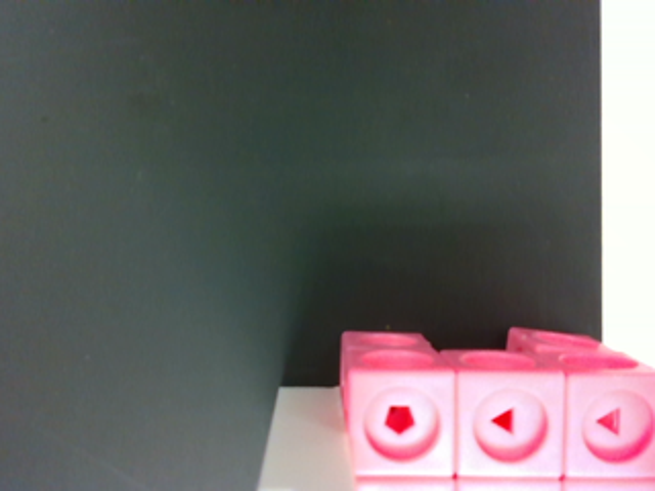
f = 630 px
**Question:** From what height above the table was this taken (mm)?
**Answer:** The camera is at 152 mm.

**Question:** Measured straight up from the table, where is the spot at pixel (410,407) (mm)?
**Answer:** It's 41 mm up.

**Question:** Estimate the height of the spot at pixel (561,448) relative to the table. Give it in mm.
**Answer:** It's 40 mm up.

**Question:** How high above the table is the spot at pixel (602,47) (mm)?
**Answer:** Its height is 0 mm.

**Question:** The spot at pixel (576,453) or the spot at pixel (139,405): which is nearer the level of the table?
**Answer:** It's the spot at pixel (139,405).

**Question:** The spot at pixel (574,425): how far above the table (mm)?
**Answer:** It's 40 mm up.

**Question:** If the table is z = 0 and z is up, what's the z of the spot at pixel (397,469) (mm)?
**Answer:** It's 41 mm up.

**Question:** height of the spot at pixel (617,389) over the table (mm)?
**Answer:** It's 40 mm up.

